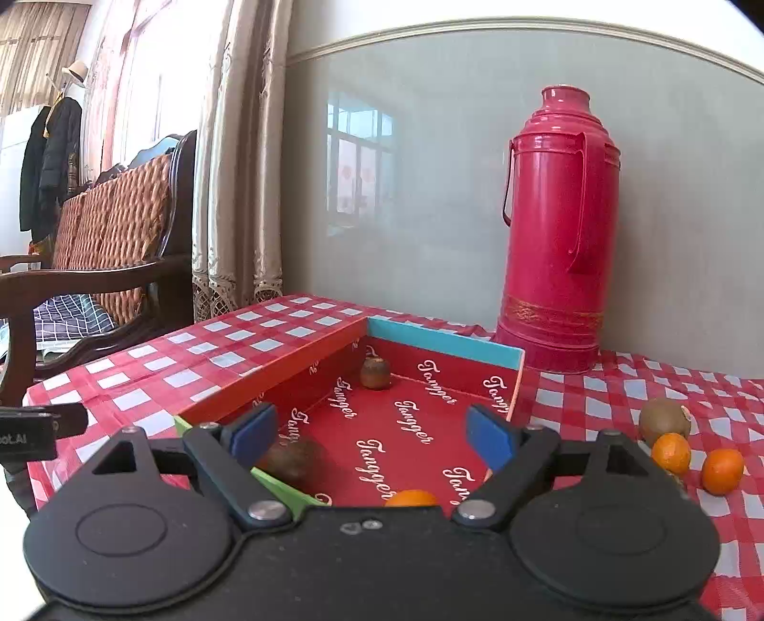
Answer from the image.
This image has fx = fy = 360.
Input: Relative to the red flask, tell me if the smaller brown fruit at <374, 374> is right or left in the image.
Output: Left.
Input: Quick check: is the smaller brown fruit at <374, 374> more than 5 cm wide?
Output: No.
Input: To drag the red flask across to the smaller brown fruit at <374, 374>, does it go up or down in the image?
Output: Down.
